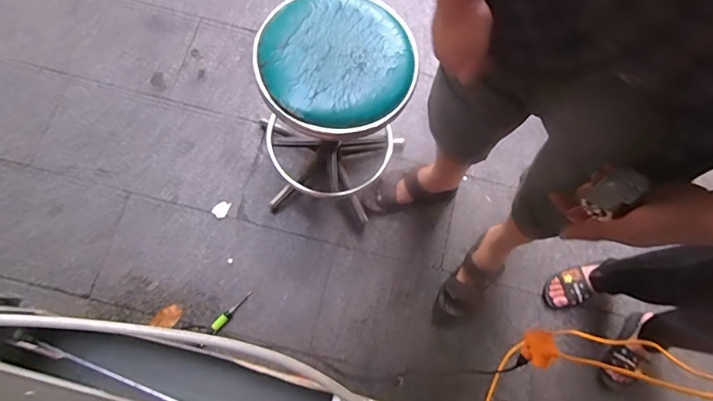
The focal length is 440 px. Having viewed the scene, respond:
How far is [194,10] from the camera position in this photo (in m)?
1.573

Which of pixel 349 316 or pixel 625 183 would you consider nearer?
pixel 625 183

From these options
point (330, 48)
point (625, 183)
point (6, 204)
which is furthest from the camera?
point (6, 204)

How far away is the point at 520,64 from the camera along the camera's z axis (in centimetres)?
58.6

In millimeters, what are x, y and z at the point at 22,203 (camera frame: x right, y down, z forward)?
(-1018, 8, 1338)

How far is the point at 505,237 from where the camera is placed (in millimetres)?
1161

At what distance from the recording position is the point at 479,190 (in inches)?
54.24

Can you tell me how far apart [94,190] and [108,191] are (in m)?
0.047

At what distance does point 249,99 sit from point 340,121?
72.2 cm

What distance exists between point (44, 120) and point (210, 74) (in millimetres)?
545

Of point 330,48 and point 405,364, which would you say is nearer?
point 330,48

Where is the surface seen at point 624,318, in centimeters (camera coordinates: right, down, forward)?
(78.3, 34.5, 128.4)

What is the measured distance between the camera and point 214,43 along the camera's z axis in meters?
1.527

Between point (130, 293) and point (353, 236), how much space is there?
2.163 feet

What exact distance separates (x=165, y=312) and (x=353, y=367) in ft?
1.809

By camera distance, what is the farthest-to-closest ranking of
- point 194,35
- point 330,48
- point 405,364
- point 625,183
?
point 194,35 > point 405,364 > point 330,48 > point 625,183

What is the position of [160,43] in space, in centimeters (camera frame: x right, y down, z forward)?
(-68.2, -54.6, 152.4)

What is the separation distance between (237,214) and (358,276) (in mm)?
408

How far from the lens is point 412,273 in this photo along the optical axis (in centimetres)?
129.6

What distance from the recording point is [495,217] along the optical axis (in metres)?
1.348

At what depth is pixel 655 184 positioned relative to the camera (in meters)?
0.487

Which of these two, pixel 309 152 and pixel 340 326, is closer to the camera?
pixel 340 326

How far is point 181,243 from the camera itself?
4.263 ft
